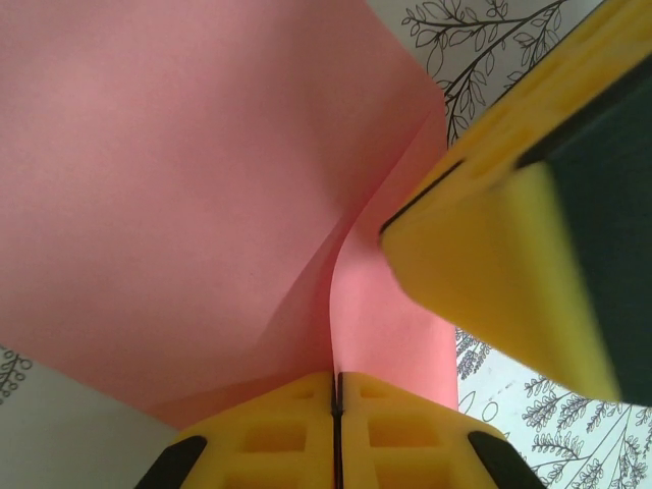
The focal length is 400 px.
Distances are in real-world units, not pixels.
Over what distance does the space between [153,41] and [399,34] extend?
0.054 m

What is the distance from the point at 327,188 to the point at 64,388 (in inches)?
2.54

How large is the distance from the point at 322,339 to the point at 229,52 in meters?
0.064

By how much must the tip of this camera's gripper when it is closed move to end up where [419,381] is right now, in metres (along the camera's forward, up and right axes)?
(0.009, -0.001, 0.021)

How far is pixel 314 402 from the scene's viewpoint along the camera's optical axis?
2.93 inches

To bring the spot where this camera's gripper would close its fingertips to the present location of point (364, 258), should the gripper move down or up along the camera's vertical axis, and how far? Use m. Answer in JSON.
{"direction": "up", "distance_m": 0.031}

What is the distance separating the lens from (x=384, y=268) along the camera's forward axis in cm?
9.6

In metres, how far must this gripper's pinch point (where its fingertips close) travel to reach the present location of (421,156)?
0.060

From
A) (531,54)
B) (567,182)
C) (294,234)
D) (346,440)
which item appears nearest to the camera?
(567,182)

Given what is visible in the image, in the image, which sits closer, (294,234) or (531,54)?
(294,234)

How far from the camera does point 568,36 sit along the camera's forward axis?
0.239 feet

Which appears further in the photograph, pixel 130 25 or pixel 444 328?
pixel 444 328

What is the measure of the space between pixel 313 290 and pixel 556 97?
0.059 m

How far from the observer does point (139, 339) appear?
0.252ft

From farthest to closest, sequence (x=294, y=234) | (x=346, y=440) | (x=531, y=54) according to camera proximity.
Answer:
1. (x=531, y=54)
2. (x=294, y=234)
3. (x=346, y=440)

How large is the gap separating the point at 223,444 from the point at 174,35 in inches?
2.86

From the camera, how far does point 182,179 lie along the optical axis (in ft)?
0.252

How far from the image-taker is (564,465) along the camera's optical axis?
13.6cm

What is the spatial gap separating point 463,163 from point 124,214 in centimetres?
6.2

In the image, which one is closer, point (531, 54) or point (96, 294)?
point (96, 294)

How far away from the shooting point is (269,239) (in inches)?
3.35

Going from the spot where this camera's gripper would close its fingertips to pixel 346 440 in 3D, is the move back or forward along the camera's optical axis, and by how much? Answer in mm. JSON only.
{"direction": "back", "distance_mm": 31}

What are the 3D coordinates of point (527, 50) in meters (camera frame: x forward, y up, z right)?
(0.109, 0.054, 0.055)

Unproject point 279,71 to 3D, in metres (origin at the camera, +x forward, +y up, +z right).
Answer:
(0.082, 0.036, -0.010)

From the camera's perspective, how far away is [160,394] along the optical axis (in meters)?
0.079

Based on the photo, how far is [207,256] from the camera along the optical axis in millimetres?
80

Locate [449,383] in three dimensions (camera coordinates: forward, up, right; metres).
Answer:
(0.108, -0.038, 0.033)
